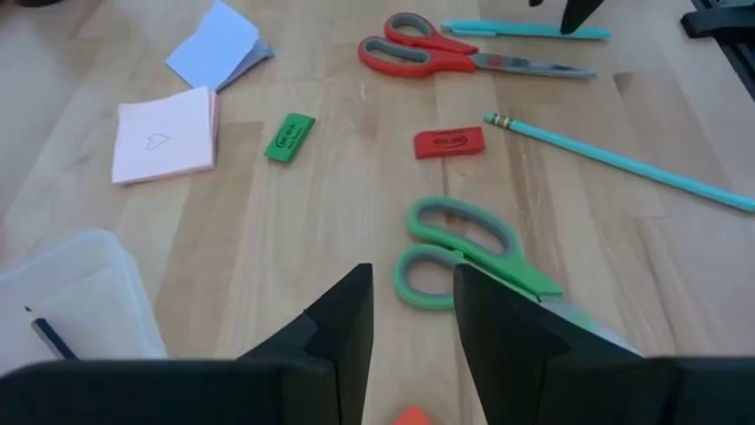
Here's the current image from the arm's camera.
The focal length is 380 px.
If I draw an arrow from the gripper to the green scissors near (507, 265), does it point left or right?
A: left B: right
B
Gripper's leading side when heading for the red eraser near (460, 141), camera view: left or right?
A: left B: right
B
